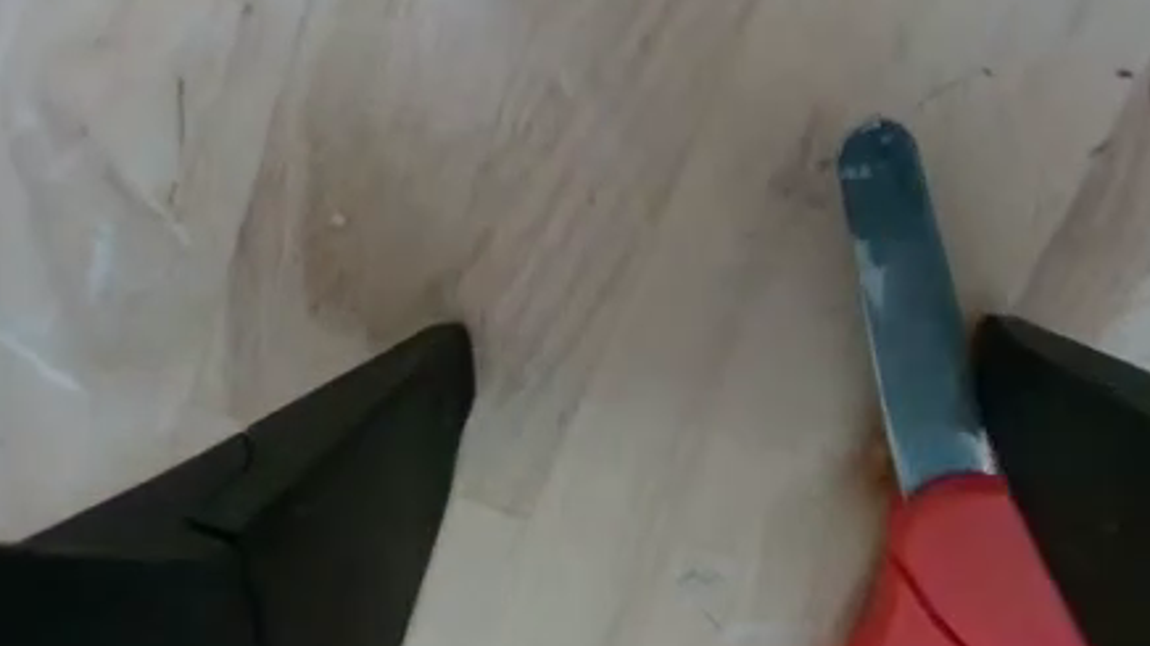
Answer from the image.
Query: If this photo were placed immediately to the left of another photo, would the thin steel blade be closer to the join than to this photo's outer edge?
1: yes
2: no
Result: 1
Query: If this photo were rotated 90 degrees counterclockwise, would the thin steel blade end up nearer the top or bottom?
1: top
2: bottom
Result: 1
